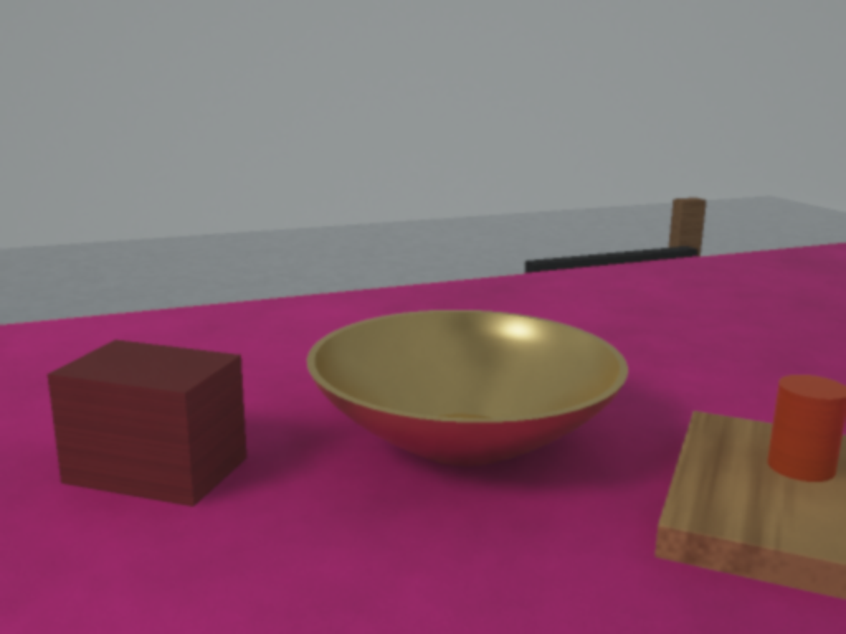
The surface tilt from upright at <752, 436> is 90°.
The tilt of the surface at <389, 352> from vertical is 44°.
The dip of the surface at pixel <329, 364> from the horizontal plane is 55°.
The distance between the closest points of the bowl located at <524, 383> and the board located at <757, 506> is 3 cm.
